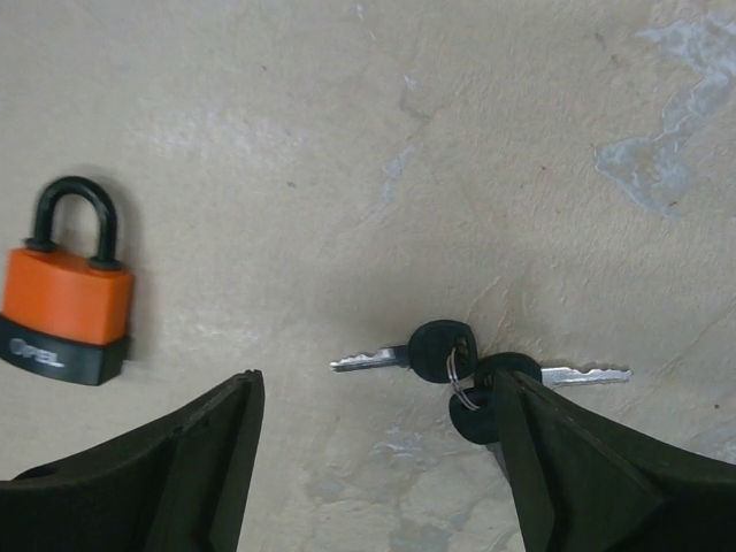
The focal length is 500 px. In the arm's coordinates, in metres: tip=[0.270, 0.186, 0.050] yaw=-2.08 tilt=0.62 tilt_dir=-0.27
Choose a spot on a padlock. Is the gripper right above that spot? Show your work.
Padlock: at (60, 336)
Going straight down, the gripper lands at: (397, 333)
Offset right in the picture ~ -0.118 m
Offset up in the picture ~ 0.000 m
Picture right, in the arm's axes = (cos(yaw), sin(yaw)) = (cos(-2.08), sin(-2.08)) = (-0.487, -0.873)
Picture up, in the arm's axes = (-sin(yaw), cos(yaw)) = (0.873, -0.487)
Move = offset right * picture right + offset up * picture up = -0.118 * (-0.487, -0.873) + 0.000 * (0.873, -0.487) = (0.057, 0.103) m
New position = tip + move = (0.270, 0.186) + (0.057, 0.103) = (0.327, 0.289) m
Length of the move = sqrt(0.057**2 + 0.103**2) = 0.118 m
Lined up (within 0.02 m)? 0.118 >= 0.02, so no
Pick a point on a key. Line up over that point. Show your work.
Key: at (439, 353)
Going straight down, the gripper lands at: (397, 333)
Offset right in the picture ~ 0.015 m
Offset up in the picture ~ -0.005 m
Picture right, in the arm's axes = (cos(yaw), sin(yaw)) = (cos(-2.08), sin(-2.08)) = (-0.487, -0.873)
Picture up, in the arm's axes = (-sin(yaw), cos(yaw)) = (0.873, -0.487)
Move = offset right * picture right + offset up * picture up = 0.015 * (-0.487, -0.873) + (-0.005) * (0.873, -0.487) = (-0.012, -0.011) m
New position = tip + move = (0.270, 0.186) + (-0.012, -0.011) = (0.258, 0.175) m
Length of the move = sqrt((-0.012)**2 + (-0.011)**2) = 0.016 m
Lined up before moving (within 0.02 m)? 0.016 < 0.02, so yes
